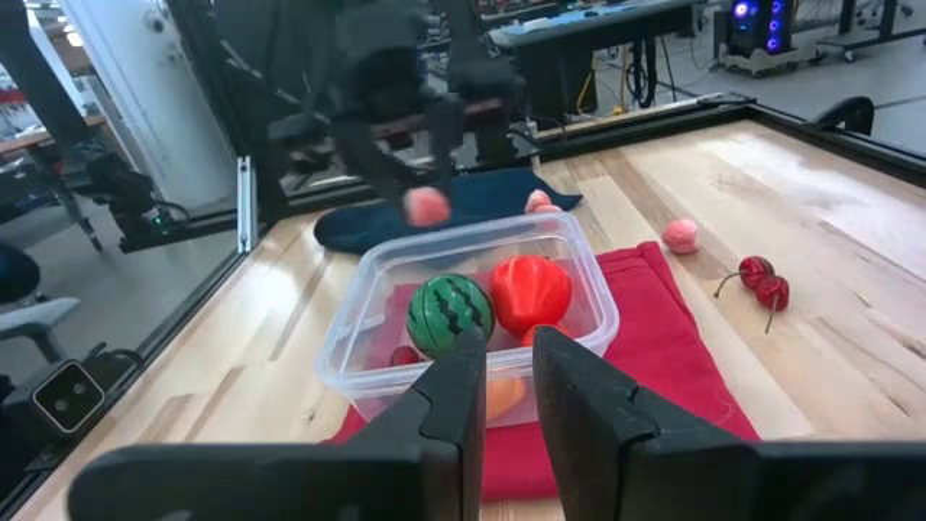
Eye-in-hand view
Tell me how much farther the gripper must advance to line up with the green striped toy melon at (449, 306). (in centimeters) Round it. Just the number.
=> 18
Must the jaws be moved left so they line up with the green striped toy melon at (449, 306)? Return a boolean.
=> True
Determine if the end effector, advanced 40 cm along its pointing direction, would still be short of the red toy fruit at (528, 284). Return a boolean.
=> False
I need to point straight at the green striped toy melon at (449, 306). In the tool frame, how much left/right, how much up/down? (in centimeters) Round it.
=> left 2; down 8
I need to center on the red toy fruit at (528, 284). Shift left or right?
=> right
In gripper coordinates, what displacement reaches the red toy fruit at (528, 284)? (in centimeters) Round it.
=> right 3; down 7; forward 20
